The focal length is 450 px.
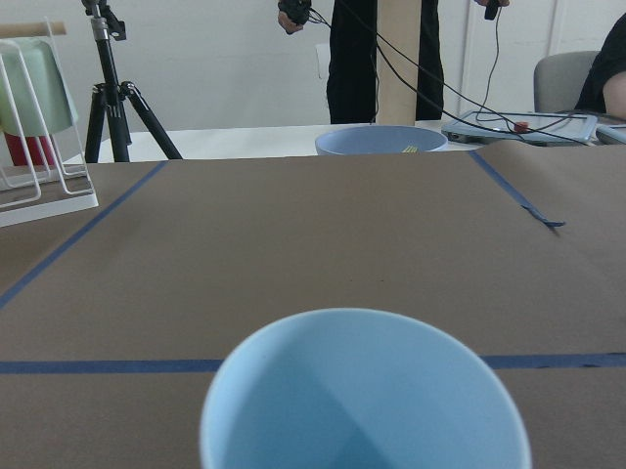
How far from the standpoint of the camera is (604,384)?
0.716ft

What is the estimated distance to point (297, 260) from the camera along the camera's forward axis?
1.134ft

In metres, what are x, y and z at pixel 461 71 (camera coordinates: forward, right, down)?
(2.317, 0.752, -0.844)

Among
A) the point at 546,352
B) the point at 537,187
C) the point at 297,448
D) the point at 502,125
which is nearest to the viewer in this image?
the point at 297,448

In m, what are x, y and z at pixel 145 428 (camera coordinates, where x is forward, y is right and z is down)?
(0.208, -0.077, 0.088)

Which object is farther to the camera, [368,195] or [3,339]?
[368,195]

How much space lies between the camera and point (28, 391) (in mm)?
232

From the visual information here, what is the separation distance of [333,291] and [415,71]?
37.09 inches

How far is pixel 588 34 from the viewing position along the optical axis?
2240mm

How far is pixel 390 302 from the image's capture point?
289mm

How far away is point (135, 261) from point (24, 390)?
137mm

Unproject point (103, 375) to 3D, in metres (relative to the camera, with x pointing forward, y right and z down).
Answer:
(0.241, -0.112, 0.074)

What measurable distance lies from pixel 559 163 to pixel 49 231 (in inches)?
21.33

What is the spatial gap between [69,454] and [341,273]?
192 mm

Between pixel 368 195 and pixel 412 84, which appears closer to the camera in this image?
pixel 368 195

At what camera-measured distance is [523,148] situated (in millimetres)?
569

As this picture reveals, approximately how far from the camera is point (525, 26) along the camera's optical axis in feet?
7.291

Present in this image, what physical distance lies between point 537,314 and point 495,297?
2.6 centimetres

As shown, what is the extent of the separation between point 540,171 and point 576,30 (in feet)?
7.327

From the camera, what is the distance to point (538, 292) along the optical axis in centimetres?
29.2

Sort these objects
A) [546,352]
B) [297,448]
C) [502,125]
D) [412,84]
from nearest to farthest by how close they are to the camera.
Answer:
1. [297,448]
2. [546,352]
3. [502,125]
4. [412,84]

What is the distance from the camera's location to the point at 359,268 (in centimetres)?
33.1

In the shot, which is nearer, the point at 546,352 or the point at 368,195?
the point at 546,352
